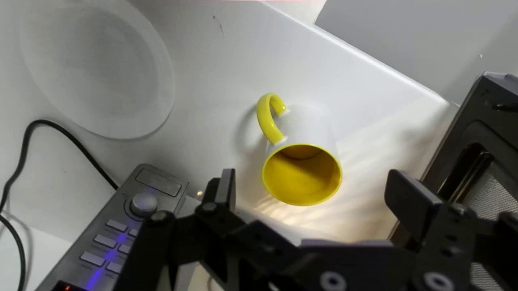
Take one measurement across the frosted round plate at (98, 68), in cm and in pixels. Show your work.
Physical size ~ 18.8 cm
Edges: (28, 69), (172, 69)
Size in the image = 172 - 28 = 144 px
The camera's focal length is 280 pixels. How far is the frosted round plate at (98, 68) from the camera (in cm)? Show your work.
Distance = focal length * physical size / size in the image = 280 * 18.8 / 144 = 36.6 cm
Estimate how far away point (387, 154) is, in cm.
36.5
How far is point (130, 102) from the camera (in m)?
0.367
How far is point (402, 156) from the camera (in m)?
0.365
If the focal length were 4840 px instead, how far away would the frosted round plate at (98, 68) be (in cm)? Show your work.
Distance = focal length * physical size / size in the image = 4840 * 18.8 / 144 = 631.9 cm
